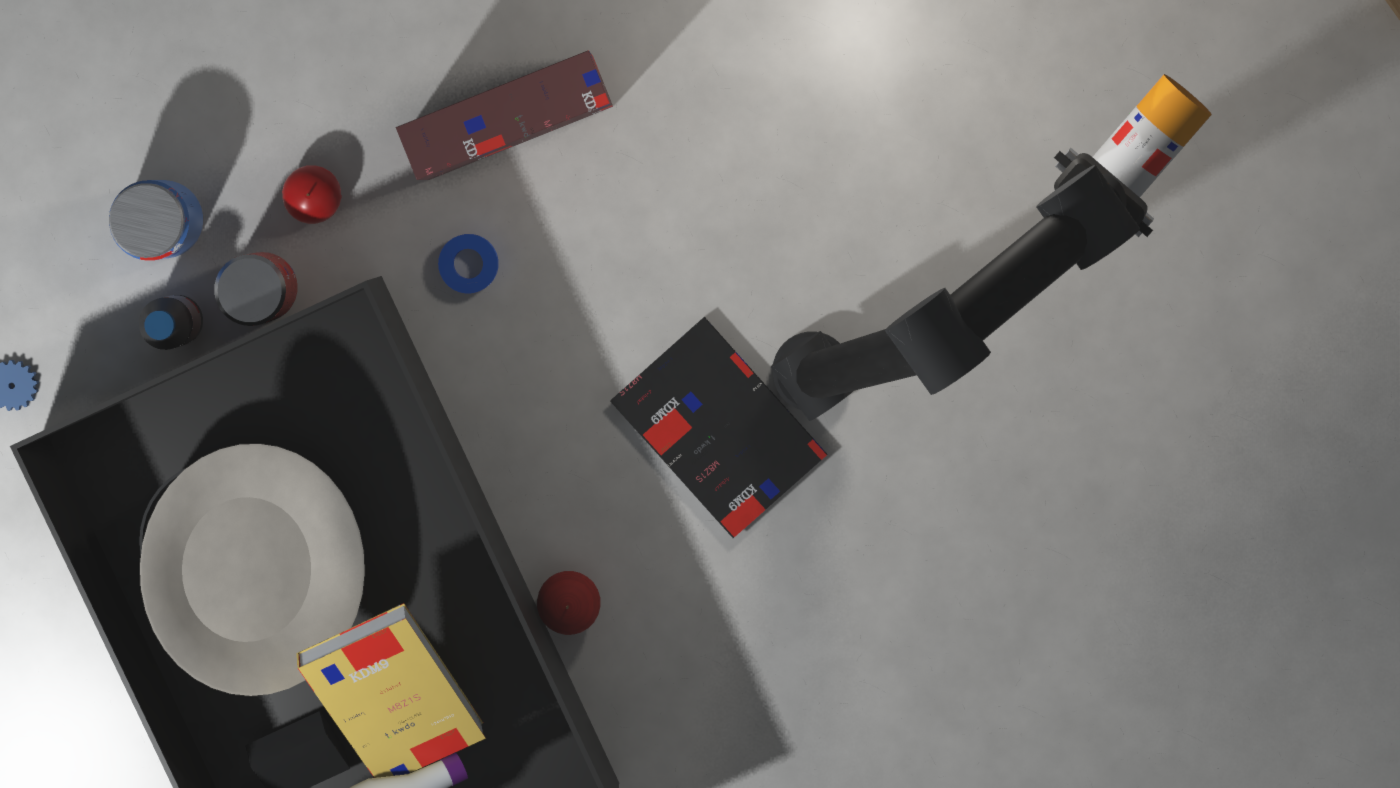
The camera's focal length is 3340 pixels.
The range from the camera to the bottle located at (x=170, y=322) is 343 cm.
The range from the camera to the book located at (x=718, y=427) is 355 cm.
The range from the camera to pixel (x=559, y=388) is 356 cm.
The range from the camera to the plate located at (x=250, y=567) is 343 cm.
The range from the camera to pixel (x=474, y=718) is 345 cm.
